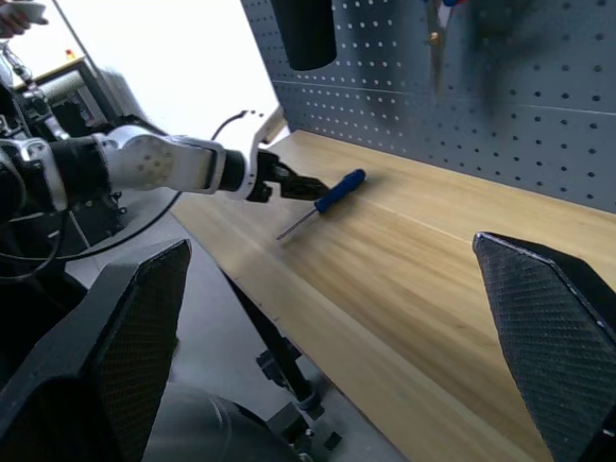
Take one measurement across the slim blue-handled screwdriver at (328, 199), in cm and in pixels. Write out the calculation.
Physical size ~ 15.2 cm
Edge pixels: (276, 239), (364, 172)
Apparent size = sqrt((364 - 276)**2 + (239 - 172)**2) = 111 px
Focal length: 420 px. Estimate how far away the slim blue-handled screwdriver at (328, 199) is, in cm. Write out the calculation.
Distance = focal length * physical size / apparent size = 420 * 15.2 / 111 = 57.5 cm
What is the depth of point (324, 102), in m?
0.709
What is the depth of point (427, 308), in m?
0.361
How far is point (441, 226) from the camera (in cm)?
44.0
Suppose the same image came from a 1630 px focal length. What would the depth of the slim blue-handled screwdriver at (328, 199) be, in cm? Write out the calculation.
Distance = focal length * physical size / apparent size = 1630 * 15.2 / 111 = 223.2 cm
